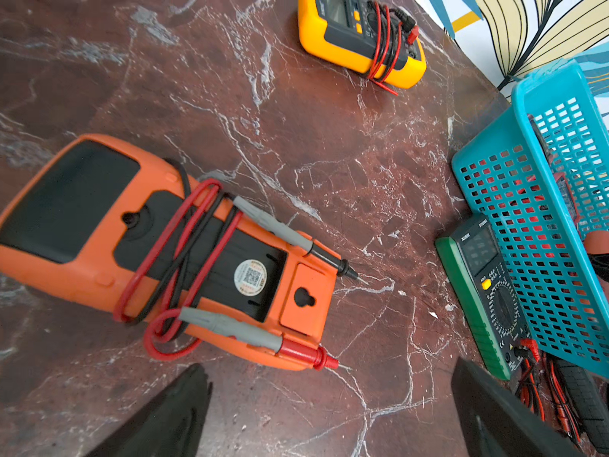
Prompt: If the robot exchanged the positions of the orange multimeter at (74, 234) and the green-edged multimeter at (470, 254), would the orange multimeter at (74, 234) appear on the left or right of the green-edged multimeter at (470, 254)?
Response: Right.

Prompt: Suppose the orange multimeter at (74, 234) was accidentally set down in the green-edged multimeter at (470, 254)'s spot. To return it, should it go right or left in this view?
Response: Left.

Prompt: Suppose the picture is shown in a mirror. Does the basket at (506, 179) then appear on the left?
Response: Yes.

Prompt: Using a depth slice that isolates whichever of the orange multimeter at (74, 234) and the green-edged multimeter at (470, 254) is nearer, would the slice exclude the green-edged multimeter at (470, 254)?
Response: Yes.

